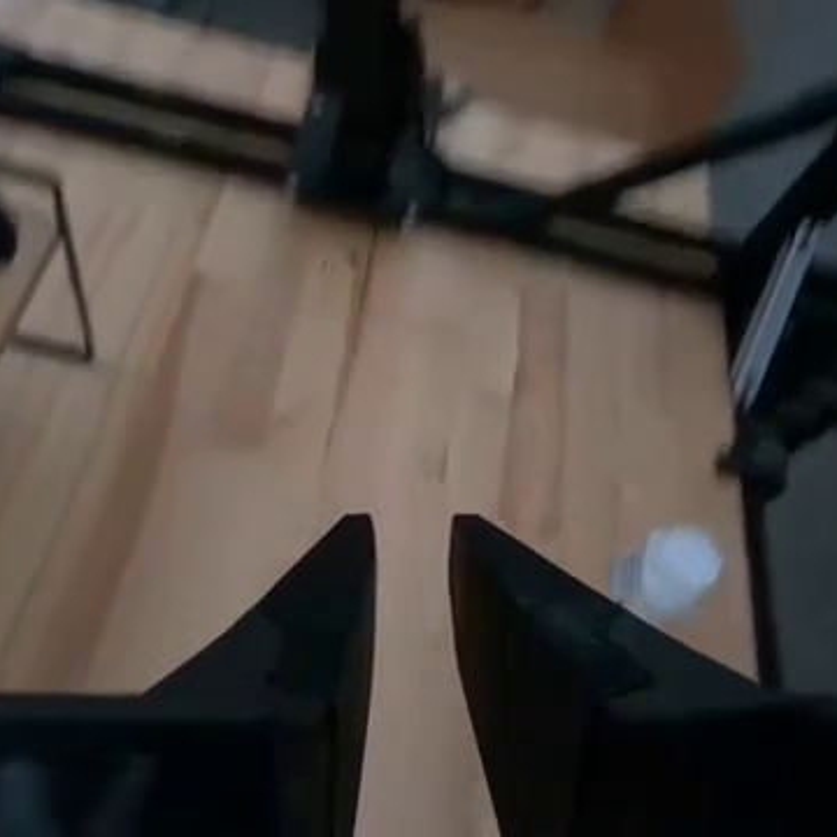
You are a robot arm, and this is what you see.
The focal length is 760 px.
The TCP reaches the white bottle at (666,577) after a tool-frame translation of 7.3 inches to the right, 7.8 inches down and 12.5 inches forward.
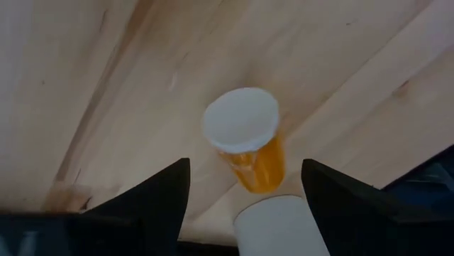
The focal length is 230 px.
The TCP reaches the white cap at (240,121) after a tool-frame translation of 0.2 inches to the left, 0.6 inches up and 0.9 inches forward.
